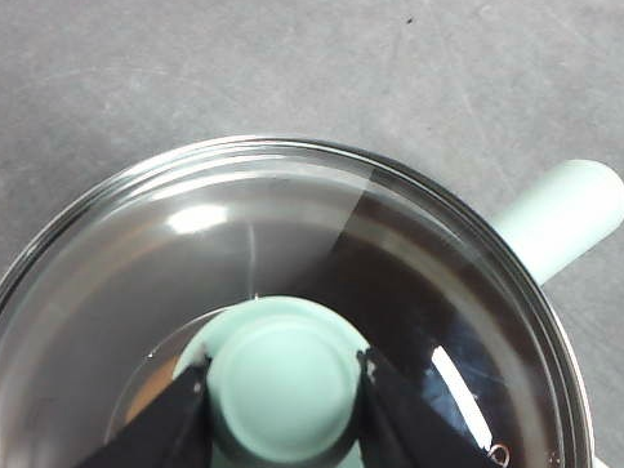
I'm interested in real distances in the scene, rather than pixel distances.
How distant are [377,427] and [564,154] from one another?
323 millimetres

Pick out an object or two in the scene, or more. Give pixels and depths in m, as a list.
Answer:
- mint-green knob (285, 388): 0.104 m
- lid (264, 348): 0.107 m

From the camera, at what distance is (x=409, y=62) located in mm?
394

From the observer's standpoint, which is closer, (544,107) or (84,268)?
(84,268)

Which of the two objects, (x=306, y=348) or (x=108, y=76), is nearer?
(x=306, y=348)

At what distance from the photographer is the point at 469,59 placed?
1.313ft

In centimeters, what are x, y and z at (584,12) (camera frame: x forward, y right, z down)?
(43.1, 19.5, -15.9)

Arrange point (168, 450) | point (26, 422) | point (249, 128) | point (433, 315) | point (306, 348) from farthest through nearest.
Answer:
1. point (249, 128)
2. point (433, 315)
3. point (26, 422)
4. point (306, 348)
5. point (168, 450)

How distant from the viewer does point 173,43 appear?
380 mm

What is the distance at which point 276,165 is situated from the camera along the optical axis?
0.585 ft

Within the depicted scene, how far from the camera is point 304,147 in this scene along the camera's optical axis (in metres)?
0.18

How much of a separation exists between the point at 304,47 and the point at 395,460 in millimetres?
340

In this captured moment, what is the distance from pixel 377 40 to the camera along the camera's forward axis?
399 millimetres

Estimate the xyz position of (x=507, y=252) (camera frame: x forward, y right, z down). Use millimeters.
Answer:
(173, 56, 5)

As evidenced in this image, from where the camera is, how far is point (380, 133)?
1.205 feet

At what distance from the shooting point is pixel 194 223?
17.3 centimetres

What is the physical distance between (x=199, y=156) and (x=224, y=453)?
96mm

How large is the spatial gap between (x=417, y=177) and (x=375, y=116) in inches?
7.87
